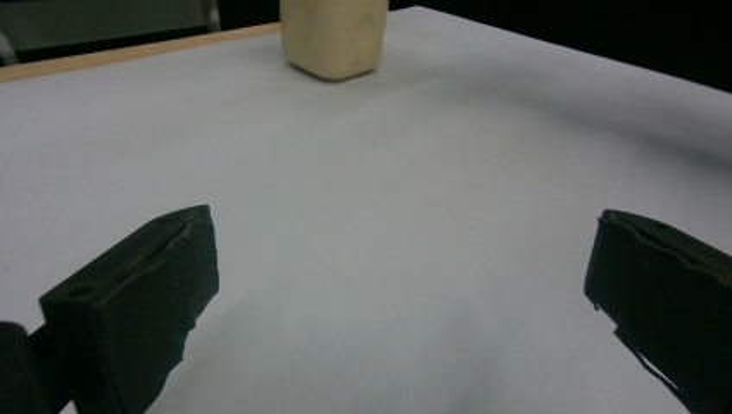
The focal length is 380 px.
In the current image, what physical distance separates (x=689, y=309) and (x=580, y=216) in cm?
19.4

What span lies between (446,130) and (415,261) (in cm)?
15.4

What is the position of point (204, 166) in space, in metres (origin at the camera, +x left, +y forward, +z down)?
(0.105, 0.244, -0.027)

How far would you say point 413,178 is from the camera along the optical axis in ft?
0.834

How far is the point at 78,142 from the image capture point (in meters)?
0.252

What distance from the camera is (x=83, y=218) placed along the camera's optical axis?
0.198 m

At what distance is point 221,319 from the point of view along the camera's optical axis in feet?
0.526

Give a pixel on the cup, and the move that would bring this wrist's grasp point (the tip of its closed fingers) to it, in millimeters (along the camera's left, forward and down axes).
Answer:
(332, 35), offset (40, 219, -160)

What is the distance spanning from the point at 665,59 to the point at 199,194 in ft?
2.039

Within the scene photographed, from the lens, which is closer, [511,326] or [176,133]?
[511,326]

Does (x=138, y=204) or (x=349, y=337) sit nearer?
(x=349, y=337)

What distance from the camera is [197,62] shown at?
0.375m

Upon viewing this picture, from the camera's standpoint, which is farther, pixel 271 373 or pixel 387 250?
pixel 387 250

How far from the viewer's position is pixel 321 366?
0.489 ft

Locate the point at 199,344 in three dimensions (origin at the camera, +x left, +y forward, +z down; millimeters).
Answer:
(68, 151, 56)

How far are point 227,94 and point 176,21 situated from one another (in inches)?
62.48

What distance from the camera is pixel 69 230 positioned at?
19.1 cm

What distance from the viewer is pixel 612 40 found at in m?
0.548
